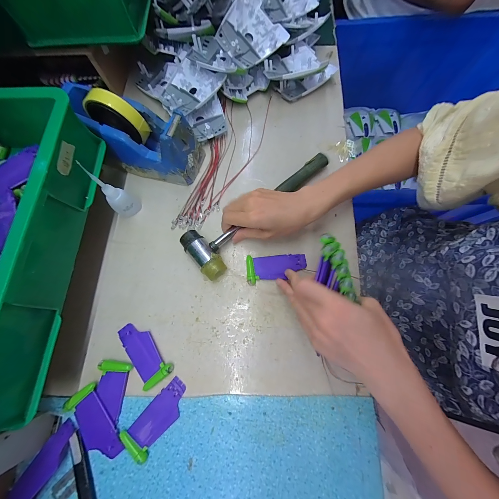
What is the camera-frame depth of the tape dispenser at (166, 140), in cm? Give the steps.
Opposite edges: (72, 109), (204, 152)
True size parallel to the image plane ≈ 21.6 cm
Apparent size = √((204 - 72)² + (152 - 109)²) = 139 px
Focal length ≈ 220 px
Depth = focal length · true size / apparent size = 220 · 21.6 / 139 = 34.2 cm
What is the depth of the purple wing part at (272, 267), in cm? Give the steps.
Opposite edges: (246, 268), (306, 267)
True size parallel to the image plane ≈ 9.0 cm
Apparent size = √((306 - 246)² + (268 - 267)²) = 60 px
Depth = focal length · true size / apparent size = 220 · 9.0 / 60 = 33.0 cm
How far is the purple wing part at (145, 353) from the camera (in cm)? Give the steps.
Opposite edges: (122, 327), (161, 381)
True size parallel to the image plane ≈ 9.0 cm
Apparent size = √((161 - 122)² + (381 - 327)²) = 67 px
Depth = focal length · true size / apparent size = 220 · 9.0 / 67 = 29.6 cm
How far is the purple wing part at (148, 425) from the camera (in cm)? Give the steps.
Opposite edges: (185, 386), (124, 447)
True size parallel to the image plane ≈ 10.9 cm
Apparent size = √((185 - 124)² + (447 - 386)²) = 86 px
Depth = focal length · true size / apparent size = 220 · 10.9 / 86 = 27.9 cm
